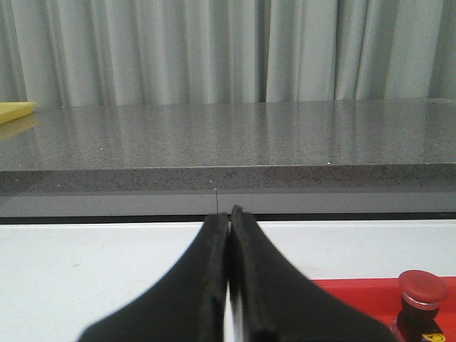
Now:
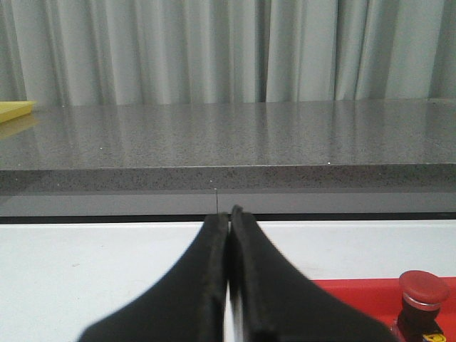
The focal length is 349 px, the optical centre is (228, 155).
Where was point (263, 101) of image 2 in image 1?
[263, 101]
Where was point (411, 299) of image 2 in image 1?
[411, 299]
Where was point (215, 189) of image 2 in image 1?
[215, 190]
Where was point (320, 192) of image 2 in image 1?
[320, 192]
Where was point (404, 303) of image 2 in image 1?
[403, 303]
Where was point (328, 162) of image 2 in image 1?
[328, 162]
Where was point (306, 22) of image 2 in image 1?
[305, 22]
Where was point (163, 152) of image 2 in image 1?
[163, 153]
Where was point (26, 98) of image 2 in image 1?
[26, 99]
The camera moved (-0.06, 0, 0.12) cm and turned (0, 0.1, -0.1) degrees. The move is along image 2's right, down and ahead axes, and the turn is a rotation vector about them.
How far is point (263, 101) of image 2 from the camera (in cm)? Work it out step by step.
Same point in image 1: (263, 101)
Lens distortion: small
Without the rotation = (263, 101) rotated by (0, -0.1, 0.1) degrees = (262, 101)
Parallax in x = 262 - 263 = -1 px, too small to triangulate
Depth by eye ~ 111.4 cm
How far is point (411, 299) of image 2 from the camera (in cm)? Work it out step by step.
Same point in image 1: (411, 299)
Lens distortion: small
Without the rotation = (411, 299) rotated by (0, -0.1, 0.1) degrees = (410, 299)
Parallax in x = 410 - 411 = -1 px, too small to triangulate
Depth by eye ~ 29.5 cm
